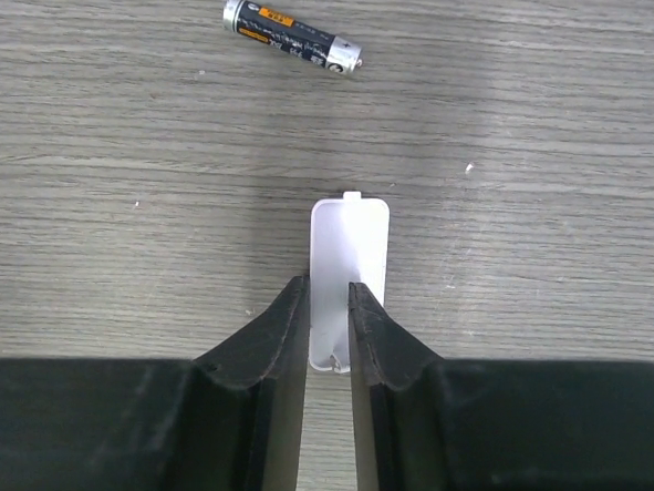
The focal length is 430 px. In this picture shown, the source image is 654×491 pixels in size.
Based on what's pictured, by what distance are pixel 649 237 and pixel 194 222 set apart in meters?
0.158

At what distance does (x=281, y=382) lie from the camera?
0.232 ft

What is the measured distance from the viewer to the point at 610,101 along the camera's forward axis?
13.7cm

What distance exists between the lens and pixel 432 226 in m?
0.148

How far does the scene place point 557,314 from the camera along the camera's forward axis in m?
0.154

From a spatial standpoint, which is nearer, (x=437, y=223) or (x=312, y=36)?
(x=312, y=36)

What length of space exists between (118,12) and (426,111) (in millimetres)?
102

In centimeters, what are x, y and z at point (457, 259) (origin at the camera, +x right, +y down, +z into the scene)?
(4.6, 0.5, 15.0)

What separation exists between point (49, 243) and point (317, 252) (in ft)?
0.307

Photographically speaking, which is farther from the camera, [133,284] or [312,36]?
[133,284]

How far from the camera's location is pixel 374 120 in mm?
140

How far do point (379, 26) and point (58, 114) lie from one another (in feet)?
0.353

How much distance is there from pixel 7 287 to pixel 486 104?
177 millimetres

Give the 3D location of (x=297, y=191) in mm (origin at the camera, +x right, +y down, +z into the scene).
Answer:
(-10, -18, 146)

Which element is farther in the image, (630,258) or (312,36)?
(630,258)

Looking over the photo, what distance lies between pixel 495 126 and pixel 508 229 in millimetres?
35

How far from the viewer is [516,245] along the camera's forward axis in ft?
0.488

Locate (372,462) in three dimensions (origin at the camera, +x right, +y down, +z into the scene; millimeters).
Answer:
(7, 33, 66)

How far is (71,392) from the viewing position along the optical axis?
3.3 centimetres

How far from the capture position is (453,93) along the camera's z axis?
0.452 feet

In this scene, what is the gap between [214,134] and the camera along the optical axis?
0.466ft
